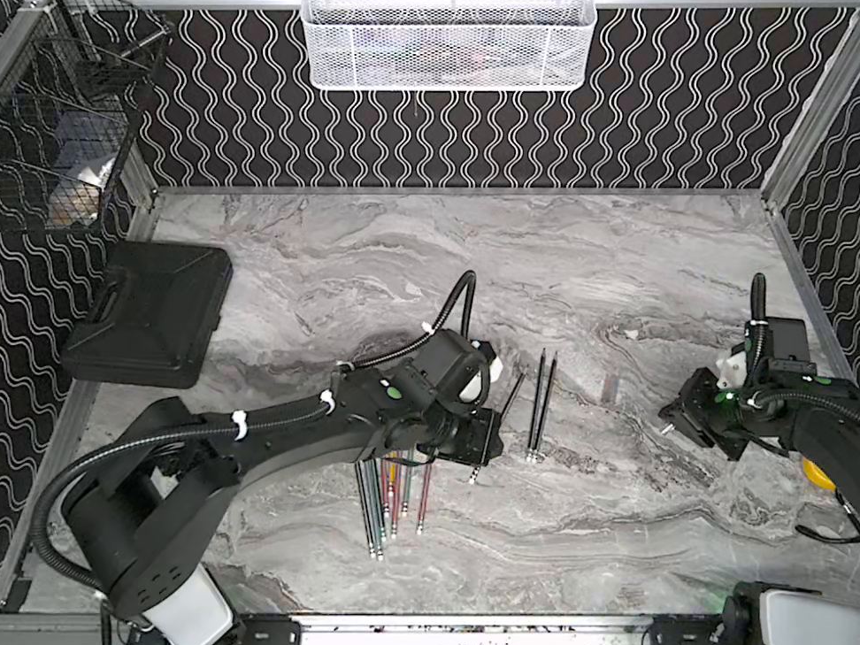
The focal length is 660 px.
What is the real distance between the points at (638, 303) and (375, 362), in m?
0.554
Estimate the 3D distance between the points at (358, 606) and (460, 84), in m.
0.692
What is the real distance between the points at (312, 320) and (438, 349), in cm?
41.4
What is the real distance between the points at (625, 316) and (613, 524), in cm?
33.3
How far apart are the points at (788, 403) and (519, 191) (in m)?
0.723
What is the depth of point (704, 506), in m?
0.871
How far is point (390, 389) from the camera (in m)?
0.652
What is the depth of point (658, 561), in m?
0.829
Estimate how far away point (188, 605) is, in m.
0.571
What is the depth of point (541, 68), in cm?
91.4
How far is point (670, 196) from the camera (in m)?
1.230
